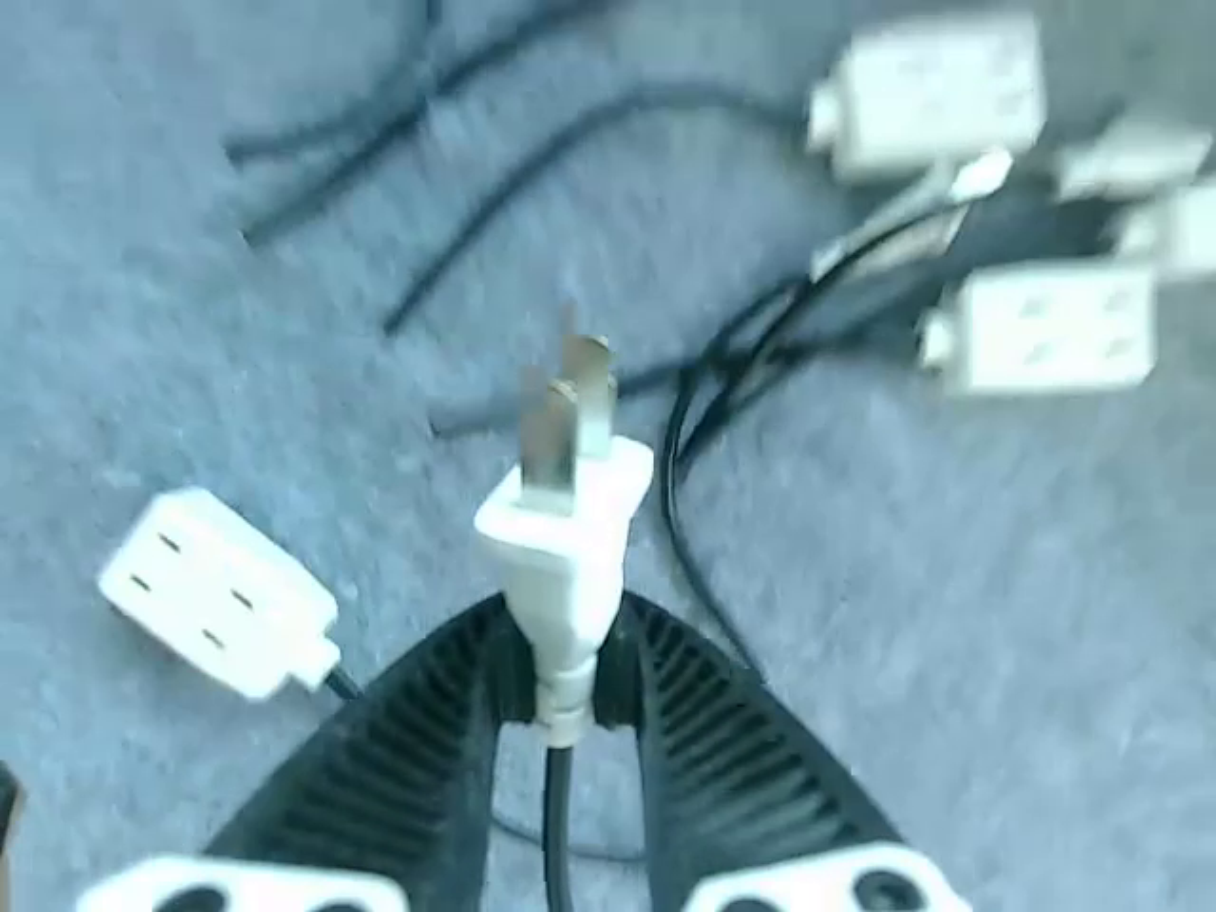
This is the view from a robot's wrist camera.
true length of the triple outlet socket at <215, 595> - 6 cm
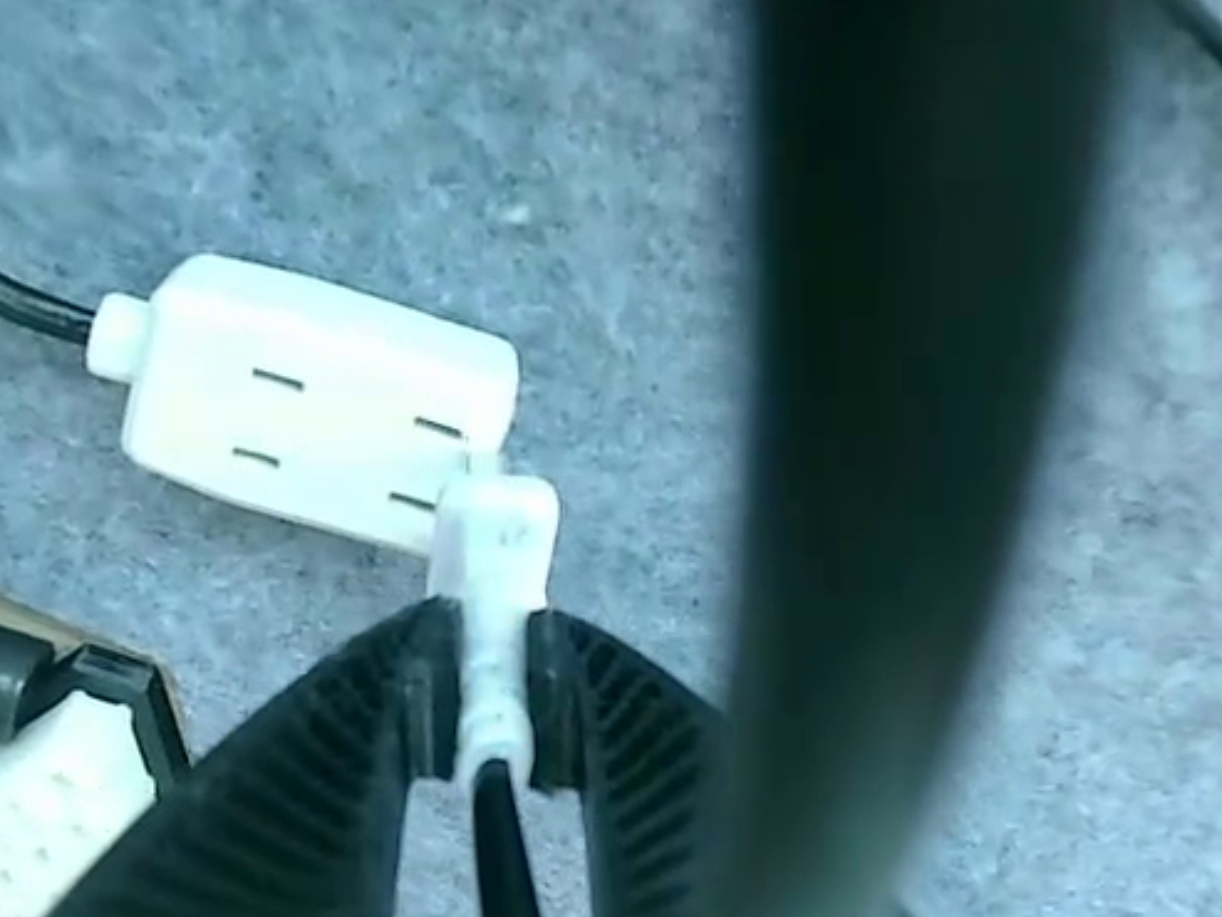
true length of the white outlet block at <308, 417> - 6 cm
